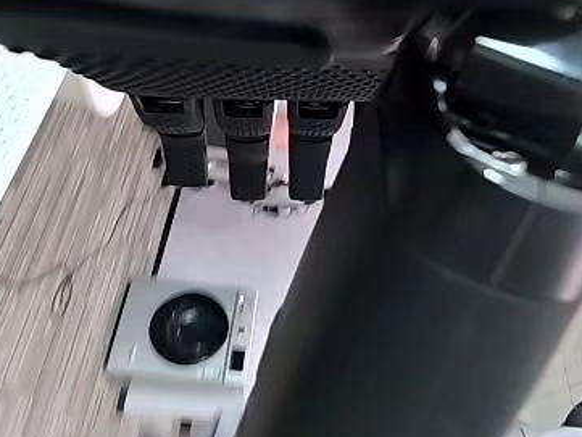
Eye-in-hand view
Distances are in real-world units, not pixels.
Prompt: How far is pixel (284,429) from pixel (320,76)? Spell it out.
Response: Six centimetres.

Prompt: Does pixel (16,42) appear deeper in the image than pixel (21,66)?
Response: No.

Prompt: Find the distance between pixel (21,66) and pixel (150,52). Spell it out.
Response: Fifty-four centimetres.

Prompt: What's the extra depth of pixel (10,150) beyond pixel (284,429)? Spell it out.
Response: Thirty-nine centimetres.

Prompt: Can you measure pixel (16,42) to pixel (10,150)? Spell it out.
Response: Forty-nine centimetres.

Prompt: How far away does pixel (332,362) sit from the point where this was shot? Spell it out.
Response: Eight centimetres.

